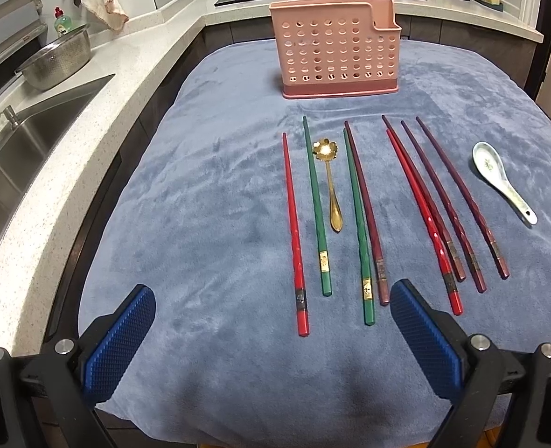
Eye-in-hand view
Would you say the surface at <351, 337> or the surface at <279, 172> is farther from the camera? The surface at <279, 172>.
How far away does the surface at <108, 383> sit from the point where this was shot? 6.8 centimeters.
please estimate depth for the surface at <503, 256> 21.5 centimeters.
